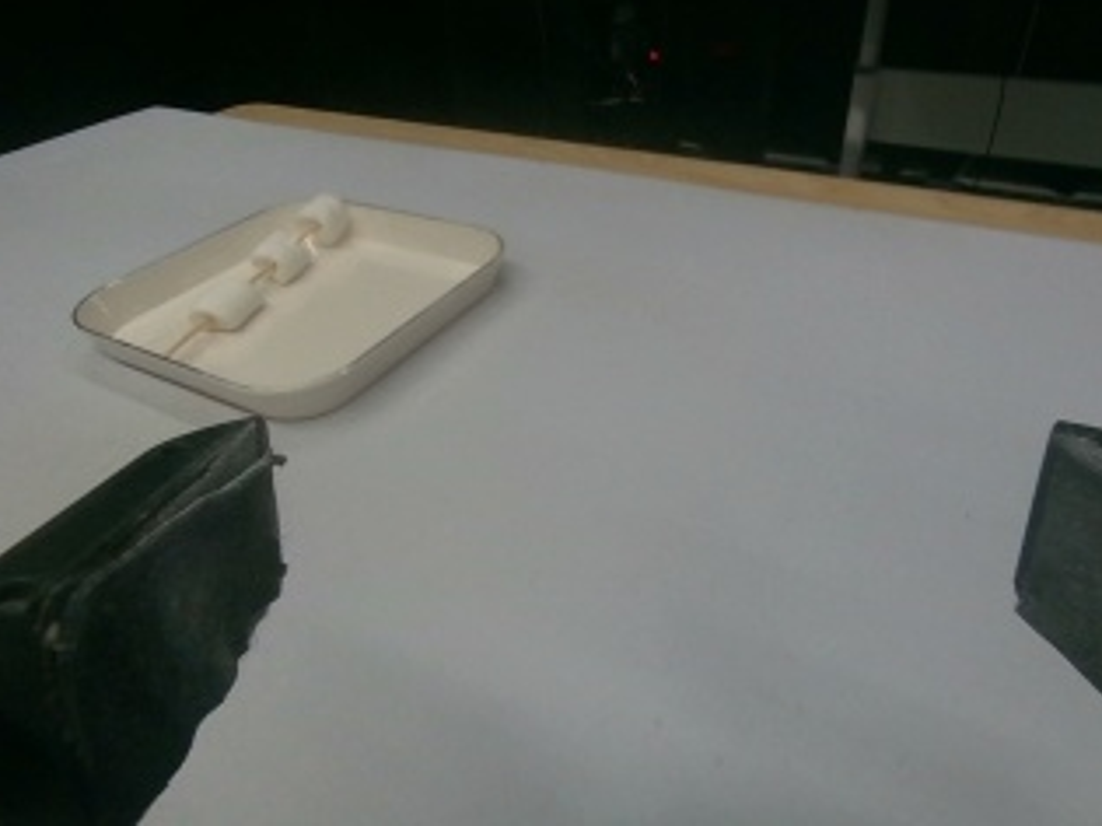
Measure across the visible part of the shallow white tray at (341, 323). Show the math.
Physical size: about 15.5 cm
Edges: (161, 373), (472, 228)
Apparent size = sqrt((472 - 161)^2 + (373 - 228)^2) = 343 px
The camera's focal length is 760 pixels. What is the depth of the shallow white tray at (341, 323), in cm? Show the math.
Distance = focal length * physical size / apparent size = 760 * 15.5 / 343 = 34.3 cm
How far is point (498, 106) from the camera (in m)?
1.58
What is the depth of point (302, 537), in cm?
23.5
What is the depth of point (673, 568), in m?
0.22
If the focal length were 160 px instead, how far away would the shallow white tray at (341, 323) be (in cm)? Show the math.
Distance = focal length * physical size / apparent size = 160 * 15.5 / 343 = 7.2 cm
